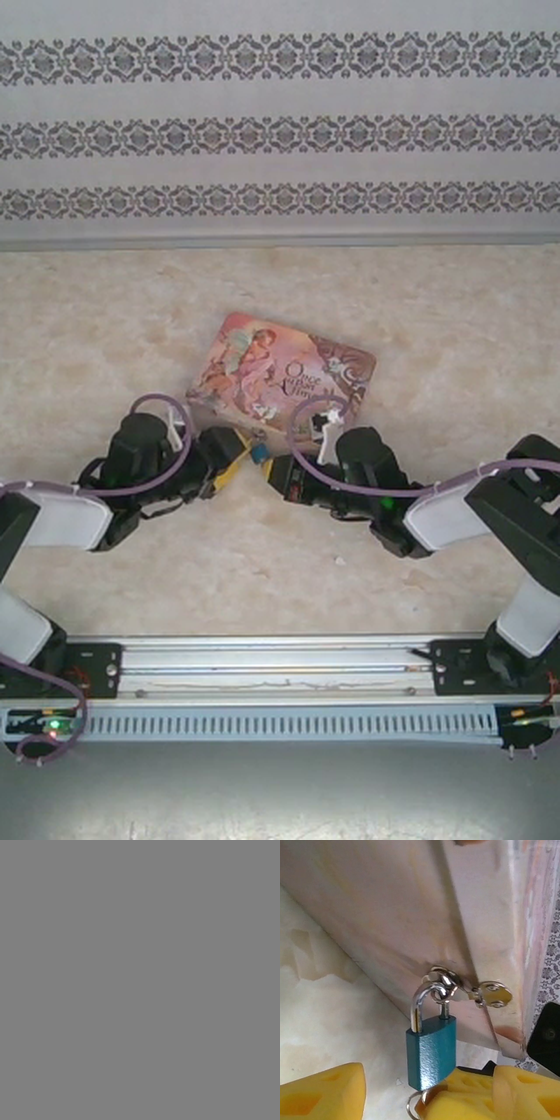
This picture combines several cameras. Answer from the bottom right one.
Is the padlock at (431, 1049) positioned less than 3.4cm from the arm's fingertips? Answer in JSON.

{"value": true}

